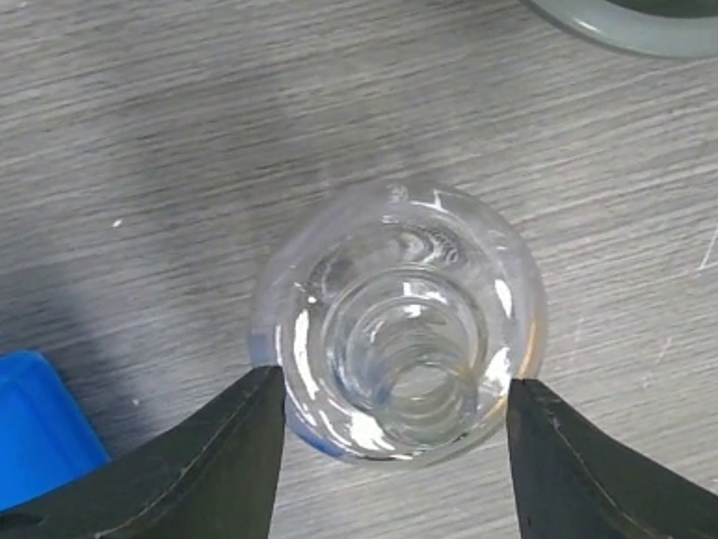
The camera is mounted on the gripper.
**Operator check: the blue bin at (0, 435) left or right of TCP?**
left

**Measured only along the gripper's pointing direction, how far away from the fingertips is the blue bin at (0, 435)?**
10 millimetres

